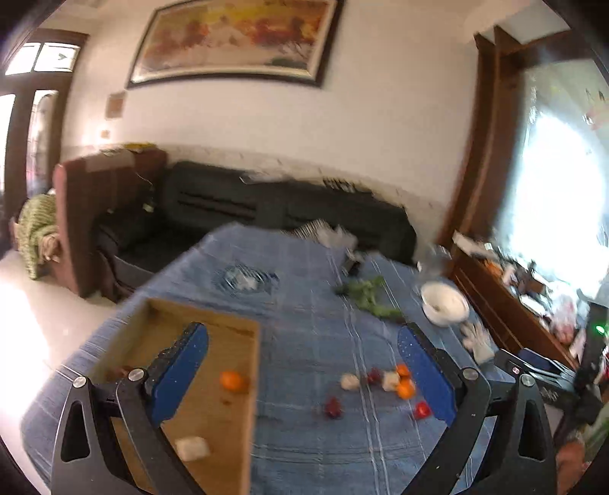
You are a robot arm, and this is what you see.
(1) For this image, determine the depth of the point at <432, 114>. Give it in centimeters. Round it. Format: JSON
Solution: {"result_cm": 130}
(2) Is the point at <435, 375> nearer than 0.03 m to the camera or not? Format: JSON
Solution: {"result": false}
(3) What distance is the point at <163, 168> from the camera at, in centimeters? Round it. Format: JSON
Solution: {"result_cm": 150}
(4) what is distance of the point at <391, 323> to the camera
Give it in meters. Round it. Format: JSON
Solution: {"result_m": 0.48}
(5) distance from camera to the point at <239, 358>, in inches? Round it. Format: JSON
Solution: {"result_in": 13}
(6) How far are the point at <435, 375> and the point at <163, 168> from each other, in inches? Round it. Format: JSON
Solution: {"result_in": 78}
